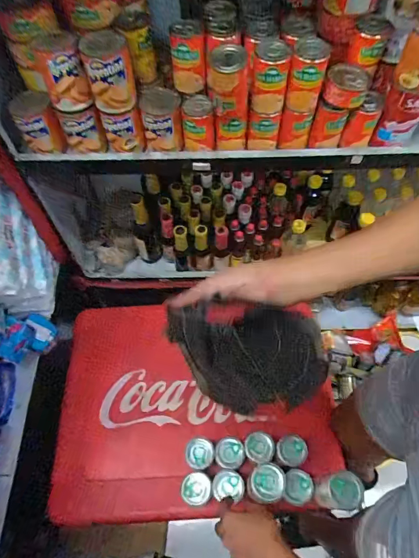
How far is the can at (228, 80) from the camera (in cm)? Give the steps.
Endpoints: (229, 44), (229, 116)
Actual size ≈ 10.8 cm
Size in pixels = 116 - 44 = 72 px
Focal length ≈ 360 px
Depth = focal length × actual size / size in pixels = 360 × 10.8 / 72 = 54.0 cm
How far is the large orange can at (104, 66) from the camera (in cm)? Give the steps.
Endpoints: (99, 30), (122, 113)
Actual size ≈ 12.9 cm
Size in pixels = √((122 - 99)² + (113 - 30)²) = 86 px
Depth = focal length × actual size / size in pixels = 360 × 12.9 / 86 = 54.0 cm
